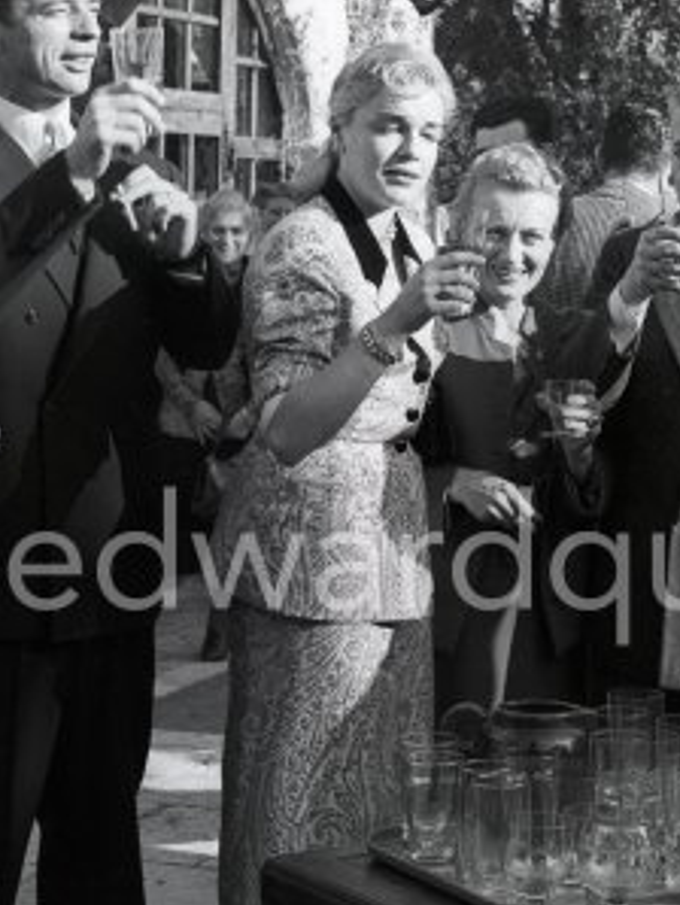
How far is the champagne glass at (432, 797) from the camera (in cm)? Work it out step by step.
Opposite edges: (437, 744), (426, 862)
True size ≈ 16.9 cm
Apparent size = √((437 − 426)² + (862 − 744)²) = 119 px
Focal length ≈ 2140 px
Depth = focal length × true size ÷ apparent size = 2140 × 16.9 ÷ 119 = 303.9 cm
